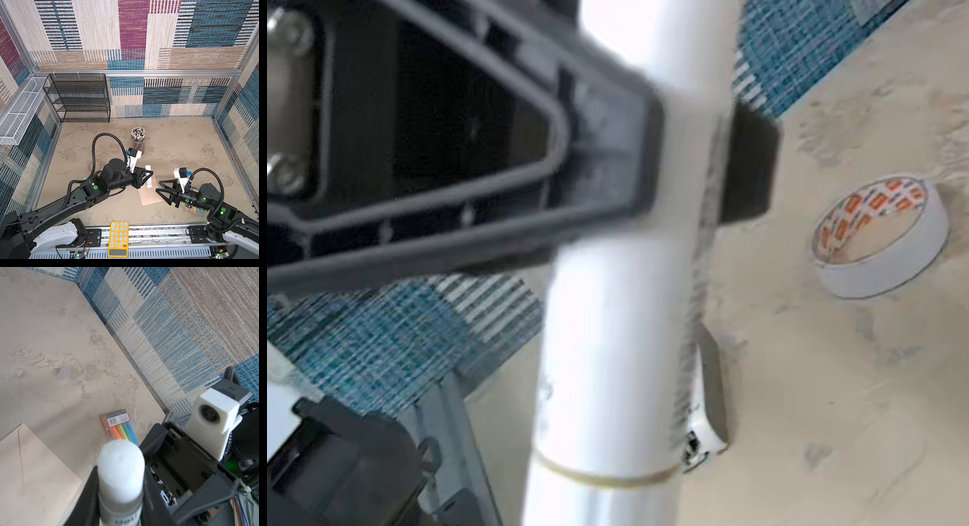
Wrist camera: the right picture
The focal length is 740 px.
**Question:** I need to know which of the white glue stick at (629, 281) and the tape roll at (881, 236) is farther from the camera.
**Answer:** The tape roll is the farther one.

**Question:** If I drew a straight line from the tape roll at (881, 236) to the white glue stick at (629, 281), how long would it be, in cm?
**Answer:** roughly 41.4 centimetres

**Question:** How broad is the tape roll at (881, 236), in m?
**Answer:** Close to 0.089 metres.

